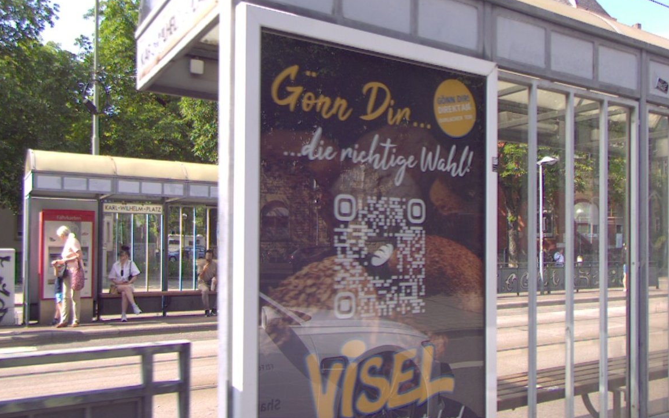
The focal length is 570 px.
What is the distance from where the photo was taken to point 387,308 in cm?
242

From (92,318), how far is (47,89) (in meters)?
14.5

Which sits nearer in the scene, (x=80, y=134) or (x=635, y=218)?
(x=635, y=218)

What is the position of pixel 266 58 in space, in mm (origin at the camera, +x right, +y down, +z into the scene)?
(-252, -531, 2107)

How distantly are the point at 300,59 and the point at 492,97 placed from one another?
1.04 m

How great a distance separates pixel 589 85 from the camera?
3210 millimetres

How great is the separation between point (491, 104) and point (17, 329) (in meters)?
8.14

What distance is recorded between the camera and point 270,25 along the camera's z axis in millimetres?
2070

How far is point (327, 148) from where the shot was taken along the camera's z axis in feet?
7.42

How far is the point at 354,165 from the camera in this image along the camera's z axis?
2.36m

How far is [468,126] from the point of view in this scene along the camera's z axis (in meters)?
2.67

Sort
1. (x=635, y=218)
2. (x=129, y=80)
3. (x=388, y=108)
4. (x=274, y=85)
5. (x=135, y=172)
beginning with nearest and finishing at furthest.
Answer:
(x=274, y=85), (x=388, y=108), (x=129, y=80), (x=635, y=218), (x=135, y=172)

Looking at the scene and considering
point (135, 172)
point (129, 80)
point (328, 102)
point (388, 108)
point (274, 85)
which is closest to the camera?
point (274, 85)

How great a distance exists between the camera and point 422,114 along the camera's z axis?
2.56 m

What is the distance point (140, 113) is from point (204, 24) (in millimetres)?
22954

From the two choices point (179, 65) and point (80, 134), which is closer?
point (179, 65)

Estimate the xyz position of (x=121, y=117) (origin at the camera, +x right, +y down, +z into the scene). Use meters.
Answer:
(-8.69, -3.59, 22.95)

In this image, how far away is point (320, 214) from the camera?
88.5 inches

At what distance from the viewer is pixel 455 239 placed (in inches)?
103

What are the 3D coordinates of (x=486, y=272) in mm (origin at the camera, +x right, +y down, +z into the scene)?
(693, 279, 2639)

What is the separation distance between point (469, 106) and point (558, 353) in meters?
6.00

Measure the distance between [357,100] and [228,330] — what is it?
7.44 metres

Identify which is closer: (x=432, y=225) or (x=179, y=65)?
(x=432, y=225)
